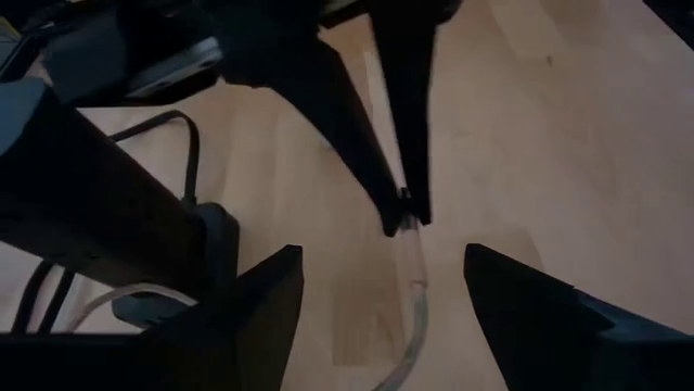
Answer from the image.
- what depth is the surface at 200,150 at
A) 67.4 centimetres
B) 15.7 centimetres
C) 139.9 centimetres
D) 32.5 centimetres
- D) 32.5 centimetres
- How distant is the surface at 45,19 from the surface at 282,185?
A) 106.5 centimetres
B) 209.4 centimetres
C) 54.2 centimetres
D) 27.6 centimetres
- C) 54.2 centimetres
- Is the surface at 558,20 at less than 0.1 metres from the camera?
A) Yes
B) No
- B) No
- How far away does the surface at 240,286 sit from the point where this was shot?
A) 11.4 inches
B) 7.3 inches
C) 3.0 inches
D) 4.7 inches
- C) 3.0 inches
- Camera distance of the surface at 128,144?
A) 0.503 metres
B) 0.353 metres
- B) 0.353 metres
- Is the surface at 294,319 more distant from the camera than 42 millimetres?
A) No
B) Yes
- B) Yes
